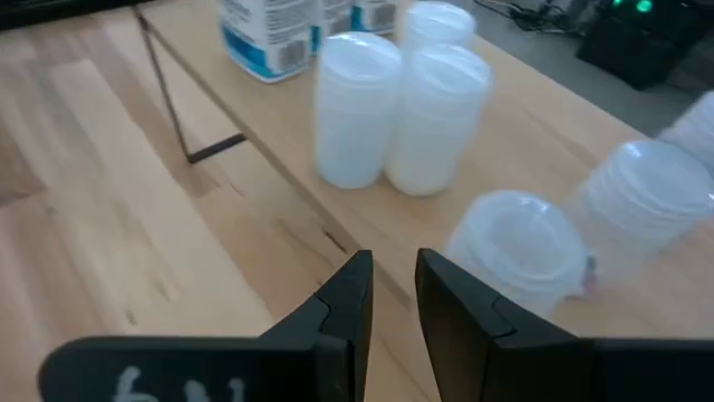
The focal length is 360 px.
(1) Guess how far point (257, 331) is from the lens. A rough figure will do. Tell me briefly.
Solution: Close to 28 cm.
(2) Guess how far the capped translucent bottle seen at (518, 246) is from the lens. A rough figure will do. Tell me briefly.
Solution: Close to 13 cm.
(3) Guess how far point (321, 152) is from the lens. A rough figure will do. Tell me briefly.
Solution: Close to 17 cm.
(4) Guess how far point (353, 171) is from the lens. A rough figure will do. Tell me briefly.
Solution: Close to 17 cm.
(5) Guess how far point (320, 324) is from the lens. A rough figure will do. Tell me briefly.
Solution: Close to 6 cm.
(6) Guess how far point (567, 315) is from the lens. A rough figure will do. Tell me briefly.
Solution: Close to 15 cm.
